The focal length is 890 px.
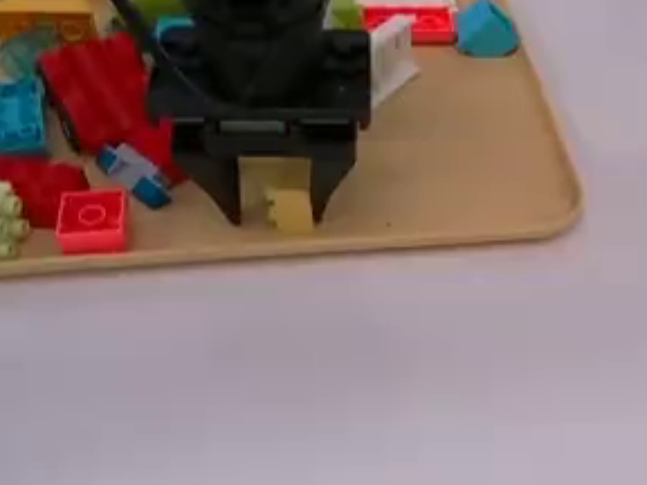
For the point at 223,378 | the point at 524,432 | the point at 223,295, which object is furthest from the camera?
the point at 223,295

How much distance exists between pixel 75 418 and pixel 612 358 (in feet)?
0.828

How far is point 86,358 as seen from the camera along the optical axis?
437 millimetres

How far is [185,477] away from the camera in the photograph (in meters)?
0.391

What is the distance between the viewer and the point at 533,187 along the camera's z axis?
509mm

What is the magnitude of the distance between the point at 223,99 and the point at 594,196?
228mm

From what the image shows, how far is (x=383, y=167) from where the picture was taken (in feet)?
1.719

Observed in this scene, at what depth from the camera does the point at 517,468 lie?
0.385 metres

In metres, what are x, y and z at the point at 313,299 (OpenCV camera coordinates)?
(-0.004, 0.029, 0.458)

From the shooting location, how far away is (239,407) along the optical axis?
1.358 ft

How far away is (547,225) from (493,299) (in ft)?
0.189

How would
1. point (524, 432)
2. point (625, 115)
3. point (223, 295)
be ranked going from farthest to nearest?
point (625, 115), point (223, 295), point (524, 432)

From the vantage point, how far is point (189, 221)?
496mm

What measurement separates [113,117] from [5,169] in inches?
2.52

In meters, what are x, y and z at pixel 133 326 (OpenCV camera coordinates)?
(-0.091, 0.041, 0.449)

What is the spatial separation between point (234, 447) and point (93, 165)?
0.207 meters

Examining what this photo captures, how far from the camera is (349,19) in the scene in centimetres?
58.6

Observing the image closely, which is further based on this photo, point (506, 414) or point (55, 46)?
point (55, 46)

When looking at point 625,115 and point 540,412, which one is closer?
point 540,412

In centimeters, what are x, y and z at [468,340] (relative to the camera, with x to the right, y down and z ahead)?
(7.2, 4.9, 43.5)

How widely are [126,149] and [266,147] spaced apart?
121 mm

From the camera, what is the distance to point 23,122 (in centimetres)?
52.7

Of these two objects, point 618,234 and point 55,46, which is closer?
point 618,234
